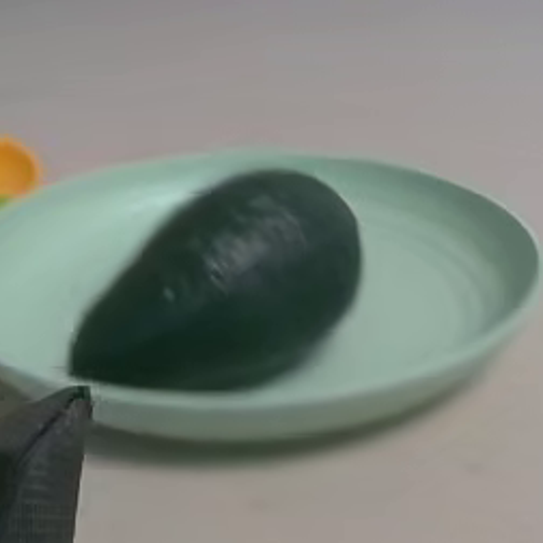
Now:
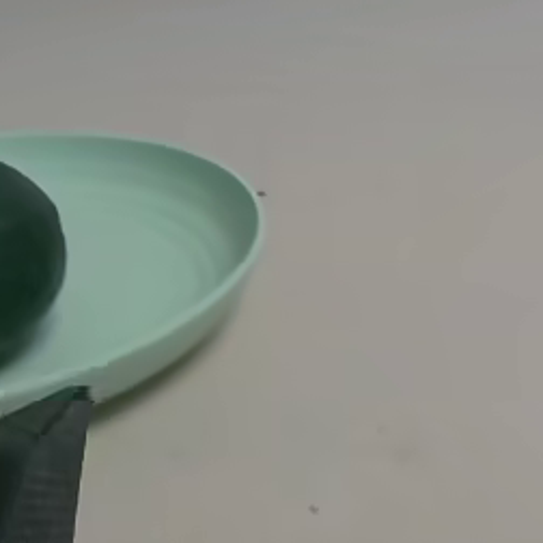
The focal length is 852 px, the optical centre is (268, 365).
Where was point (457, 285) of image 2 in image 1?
out of view
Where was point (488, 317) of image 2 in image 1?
out of view
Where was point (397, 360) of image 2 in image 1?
out of view
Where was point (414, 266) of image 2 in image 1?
out of view
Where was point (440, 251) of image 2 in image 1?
out of view
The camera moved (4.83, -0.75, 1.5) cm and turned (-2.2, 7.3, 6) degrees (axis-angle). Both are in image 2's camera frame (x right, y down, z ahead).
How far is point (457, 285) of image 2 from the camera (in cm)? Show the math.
Same point in image 1: out of view, so can't triangulate
Estimated depth ≈ 28.8 cm
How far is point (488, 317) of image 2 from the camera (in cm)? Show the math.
Same point in image 1: out of view, so can't triangulate
Estimated depth ≈ 27.1 cm
